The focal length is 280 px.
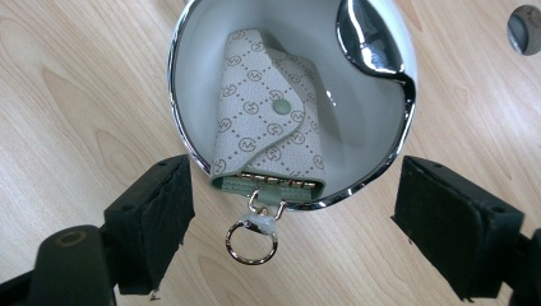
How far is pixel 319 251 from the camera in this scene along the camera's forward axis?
9.56 inches

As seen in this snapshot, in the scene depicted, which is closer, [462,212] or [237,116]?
[462,212]

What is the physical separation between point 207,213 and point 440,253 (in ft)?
0.587

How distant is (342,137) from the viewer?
0.177 meters

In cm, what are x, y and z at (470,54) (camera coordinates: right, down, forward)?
(19.3, -9.5, 26.6)

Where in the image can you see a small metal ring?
[250,241]

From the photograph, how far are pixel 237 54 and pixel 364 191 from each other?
16.2 cm

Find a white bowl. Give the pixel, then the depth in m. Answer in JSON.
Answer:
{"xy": [192, 82], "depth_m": 0.163}

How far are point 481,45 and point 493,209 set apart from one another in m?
0.283

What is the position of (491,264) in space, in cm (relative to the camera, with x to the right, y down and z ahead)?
(5.1, 2.6, 6.4)

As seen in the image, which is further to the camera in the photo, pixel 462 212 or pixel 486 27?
pixel 486 27

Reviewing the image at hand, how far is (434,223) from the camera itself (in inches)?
3.05

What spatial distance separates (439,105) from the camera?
0.261 m

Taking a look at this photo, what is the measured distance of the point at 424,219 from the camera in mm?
82

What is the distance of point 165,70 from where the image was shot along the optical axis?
0.702ft

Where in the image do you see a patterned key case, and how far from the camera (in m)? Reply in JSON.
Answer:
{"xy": [268, 120], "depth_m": 0.150}

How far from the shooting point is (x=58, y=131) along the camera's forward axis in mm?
202

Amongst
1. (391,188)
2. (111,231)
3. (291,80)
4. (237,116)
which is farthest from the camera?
(391,188)

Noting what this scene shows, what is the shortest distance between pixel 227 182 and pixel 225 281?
122mm

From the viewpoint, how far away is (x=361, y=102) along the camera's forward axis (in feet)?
0.539
